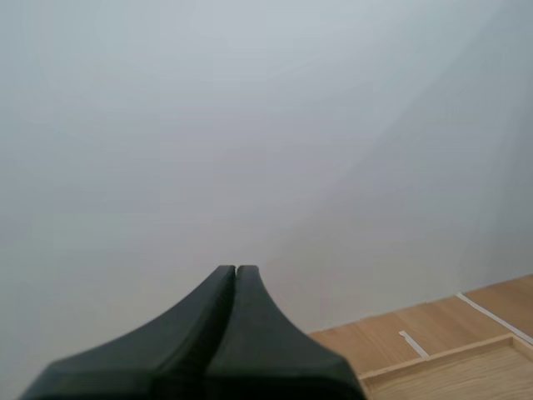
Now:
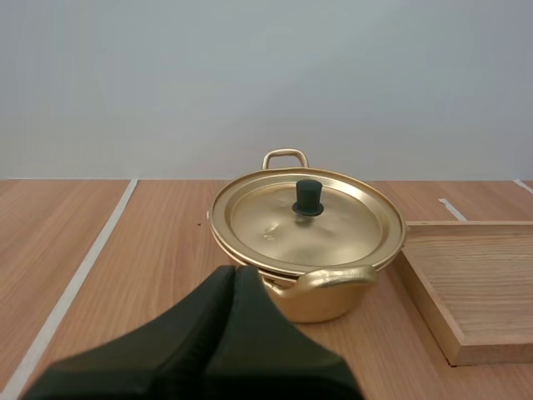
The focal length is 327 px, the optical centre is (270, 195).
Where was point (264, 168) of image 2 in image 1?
hidden
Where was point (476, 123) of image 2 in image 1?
[409, 262]
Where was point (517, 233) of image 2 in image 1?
[462, 358]
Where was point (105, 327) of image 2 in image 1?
out of view
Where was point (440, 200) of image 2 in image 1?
[400, 333]
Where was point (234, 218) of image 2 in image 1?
out of view
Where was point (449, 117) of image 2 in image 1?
[386, 263]
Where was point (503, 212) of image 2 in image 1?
[452, 333]
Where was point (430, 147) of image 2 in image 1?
[380, 288]
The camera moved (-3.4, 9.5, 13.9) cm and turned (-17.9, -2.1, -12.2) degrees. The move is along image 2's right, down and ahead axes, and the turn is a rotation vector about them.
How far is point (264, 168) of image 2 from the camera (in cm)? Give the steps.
Match in image 1: hidden, so can't triangulate
Depth ≈ 36.2 cm
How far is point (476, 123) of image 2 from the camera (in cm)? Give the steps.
Match in image 1: (409, 262)
Lens distortion: small
With the camera's turn undone = (409, 262) rotated by (17.9, 2.1, 12.2) degrees = (413, 189)
Shift in y = 189 − 123 = 66 px
Pixels from centre = 189 − 195 = -6 px
Depth = (focal length × move down − pixels from centre × move ahead) ÷ shift = (327 × 9.5 − (-6) × 13.9) ÷ 66 = (3106.5 − (-83.4)) ÷ 66 = 3189.9 ÷ 66 = 48.3 cm
